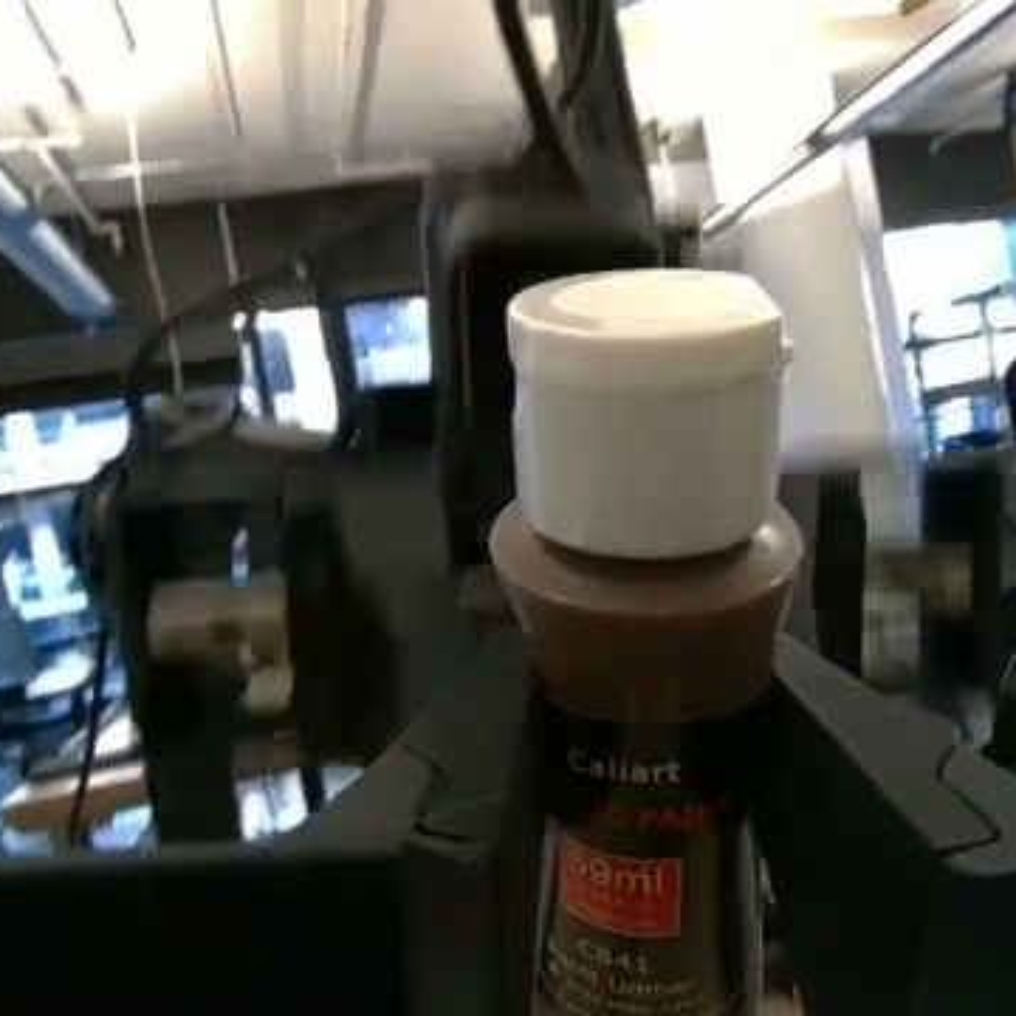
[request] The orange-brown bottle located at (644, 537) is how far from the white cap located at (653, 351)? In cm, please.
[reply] 1.7 cm
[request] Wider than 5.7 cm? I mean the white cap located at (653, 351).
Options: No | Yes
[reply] No
